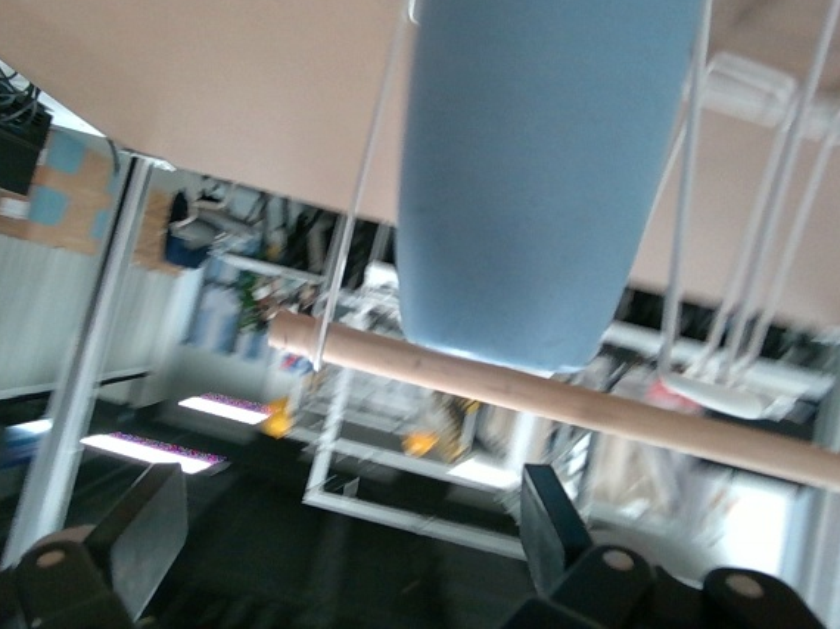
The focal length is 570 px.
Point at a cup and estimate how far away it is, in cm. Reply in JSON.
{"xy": [547, 143], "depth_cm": 18.2}
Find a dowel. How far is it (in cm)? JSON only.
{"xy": [472, 382], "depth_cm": 19.5}
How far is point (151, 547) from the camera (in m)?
0.128
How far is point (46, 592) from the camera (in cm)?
9.4
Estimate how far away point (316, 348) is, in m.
0.193
